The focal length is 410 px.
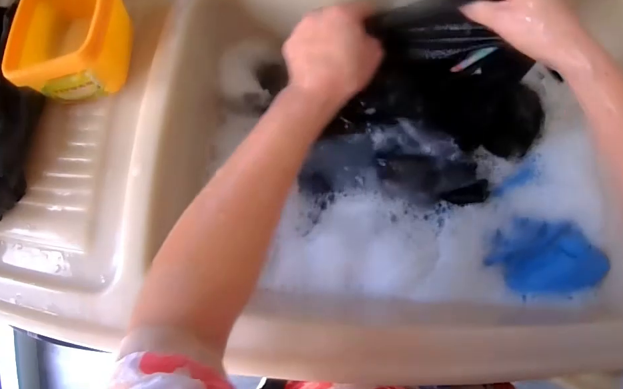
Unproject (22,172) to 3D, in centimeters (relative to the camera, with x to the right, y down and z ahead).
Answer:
(-33.2, -2.6, 38.3)

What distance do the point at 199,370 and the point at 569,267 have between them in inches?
16.54

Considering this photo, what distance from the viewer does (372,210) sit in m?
0.486

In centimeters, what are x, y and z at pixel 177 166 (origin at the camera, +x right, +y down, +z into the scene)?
(-14.4, -3.0, 42.6)

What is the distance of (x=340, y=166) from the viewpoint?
1.637 ft

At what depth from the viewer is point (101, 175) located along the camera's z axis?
40.0 centimetres

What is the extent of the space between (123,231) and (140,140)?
0.300ft

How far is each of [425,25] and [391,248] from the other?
0.253 meters

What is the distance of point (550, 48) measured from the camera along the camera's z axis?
0.757 feet

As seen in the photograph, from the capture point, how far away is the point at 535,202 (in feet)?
1.499

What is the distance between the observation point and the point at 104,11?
1.046 feet

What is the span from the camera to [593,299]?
0.407 meters

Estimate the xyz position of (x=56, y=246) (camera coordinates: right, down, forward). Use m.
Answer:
(-0.287, 0.055, 0.391)

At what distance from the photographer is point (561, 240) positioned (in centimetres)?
43.0

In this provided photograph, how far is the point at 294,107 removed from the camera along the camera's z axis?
0.971 ft
